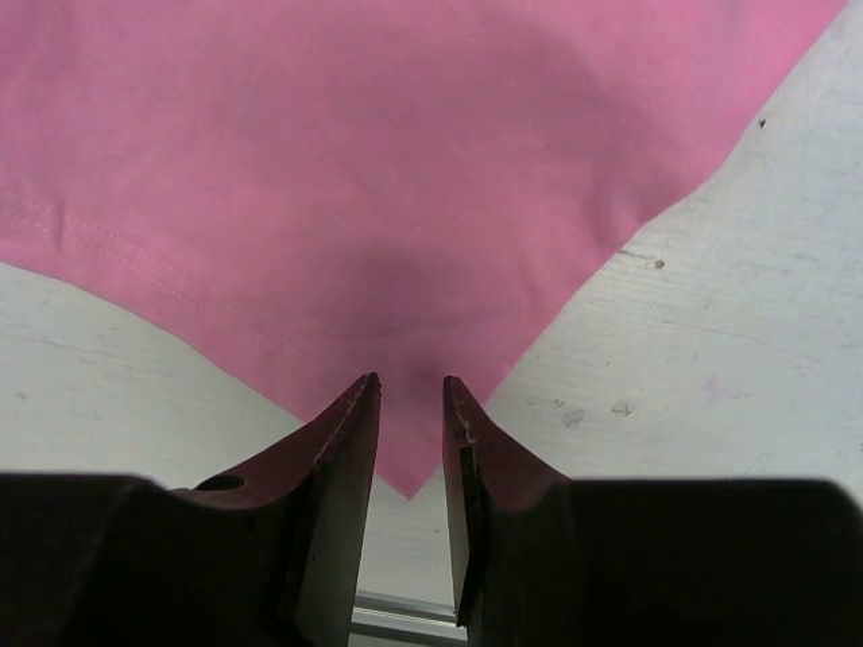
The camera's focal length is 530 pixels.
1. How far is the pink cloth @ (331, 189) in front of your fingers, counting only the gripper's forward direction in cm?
about 3.8 cm
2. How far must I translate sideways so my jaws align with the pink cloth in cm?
left 2.1 cm
